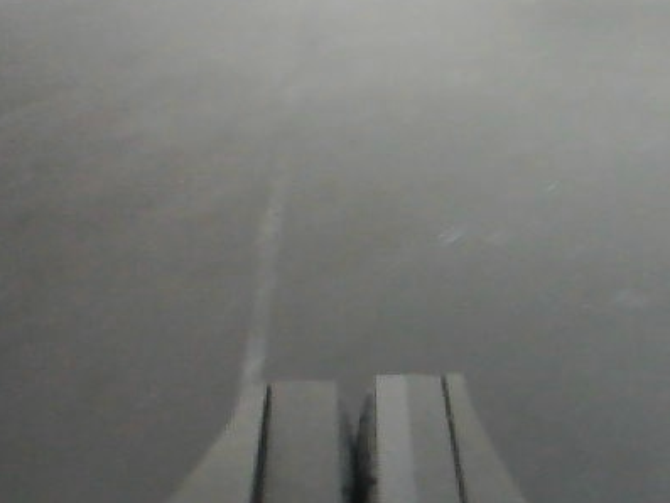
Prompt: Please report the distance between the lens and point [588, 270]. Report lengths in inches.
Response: 13.5 in, roughly.

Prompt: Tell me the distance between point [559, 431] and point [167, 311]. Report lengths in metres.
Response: The distance is about 0.154 m.

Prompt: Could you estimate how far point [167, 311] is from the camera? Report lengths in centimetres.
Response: The depth is 33.0 cm.

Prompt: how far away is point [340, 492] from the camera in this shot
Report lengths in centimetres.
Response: 9.2 cm, roughly.

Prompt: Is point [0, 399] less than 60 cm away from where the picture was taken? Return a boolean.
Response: True

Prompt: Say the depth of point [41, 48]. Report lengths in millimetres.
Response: I'd estimate 532 mm.

